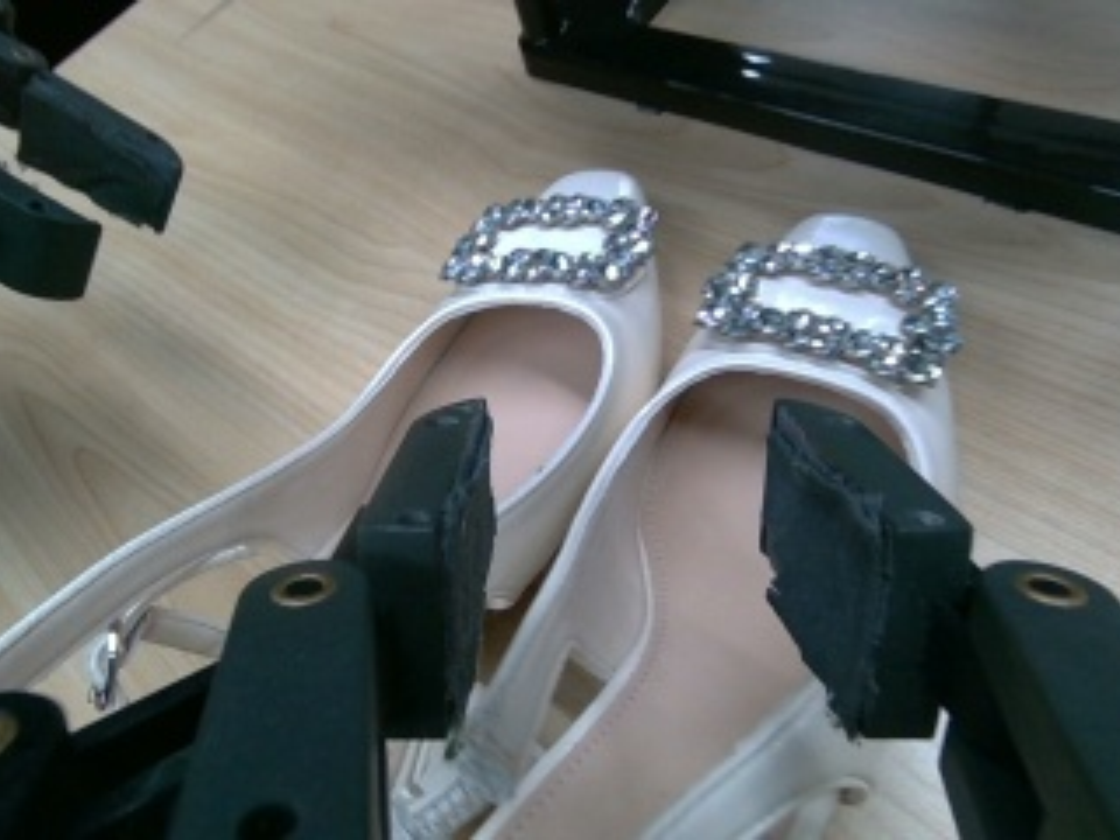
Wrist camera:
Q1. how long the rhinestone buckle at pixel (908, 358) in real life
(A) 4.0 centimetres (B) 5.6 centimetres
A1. (B)

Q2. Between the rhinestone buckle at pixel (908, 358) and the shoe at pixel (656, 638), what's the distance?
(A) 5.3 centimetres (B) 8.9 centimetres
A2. (B)

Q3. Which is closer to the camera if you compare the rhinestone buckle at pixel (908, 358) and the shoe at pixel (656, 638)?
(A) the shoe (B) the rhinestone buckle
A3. (B)

